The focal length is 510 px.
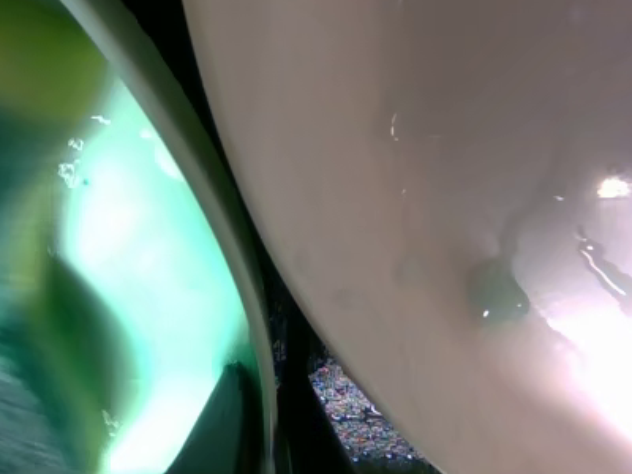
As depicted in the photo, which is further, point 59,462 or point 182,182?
point 59,462

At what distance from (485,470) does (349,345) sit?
36 mm

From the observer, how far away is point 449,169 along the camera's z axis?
0.066 metres

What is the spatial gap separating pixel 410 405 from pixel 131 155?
0.187 ft

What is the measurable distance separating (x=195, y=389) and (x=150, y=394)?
0.035 ft

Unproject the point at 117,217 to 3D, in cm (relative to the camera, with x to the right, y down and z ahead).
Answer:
(-3.1, -0.3, 7.8)

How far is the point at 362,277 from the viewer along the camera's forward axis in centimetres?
7.3

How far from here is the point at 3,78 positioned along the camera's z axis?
2.63 inches

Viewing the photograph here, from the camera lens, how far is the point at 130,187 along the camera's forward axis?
7.4 cm

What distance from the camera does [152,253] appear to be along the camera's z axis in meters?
0.080

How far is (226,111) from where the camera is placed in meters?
0.062

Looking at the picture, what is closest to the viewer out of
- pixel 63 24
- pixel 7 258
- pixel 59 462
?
pixel 63 24

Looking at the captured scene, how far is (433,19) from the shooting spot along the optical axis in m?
0.057

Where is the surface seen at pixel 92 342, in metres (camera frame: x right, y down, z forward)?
(-0.043, 0.020, 0.094)

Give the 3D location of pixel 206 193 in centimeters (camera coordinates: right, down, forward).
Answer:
(-1.5, -0.6, 6.9)

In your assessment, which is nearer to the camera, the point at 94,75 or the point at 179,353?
the point at 94,75

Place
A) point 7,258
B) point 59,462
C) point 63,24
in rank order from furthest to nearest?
1. point 59,462
2. point 7,258
3. point 63,24

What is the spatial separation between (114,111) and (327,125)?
3.0 centimetres

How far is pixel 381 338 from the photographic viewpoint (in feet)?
0.253

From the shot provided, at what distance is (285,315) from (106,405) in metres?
0.047

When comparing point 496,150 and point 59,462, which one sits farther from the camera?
point 59,462

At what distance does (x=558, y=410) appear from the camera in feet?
0.284

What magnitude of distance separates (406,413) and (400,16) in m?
0.059
